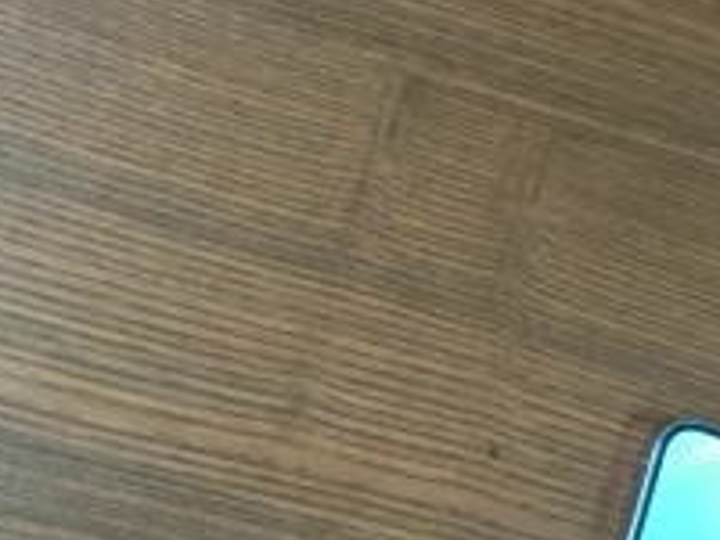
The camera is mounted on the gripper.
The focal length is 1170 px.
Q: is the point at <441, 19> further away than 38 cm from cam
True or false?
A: false
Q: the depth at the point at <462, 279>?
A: approximately 27.5 cm
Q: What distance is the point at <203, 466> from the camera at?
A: approximately 25.9 cm
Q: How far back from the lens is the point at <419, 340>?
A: approximately 27.1 cm
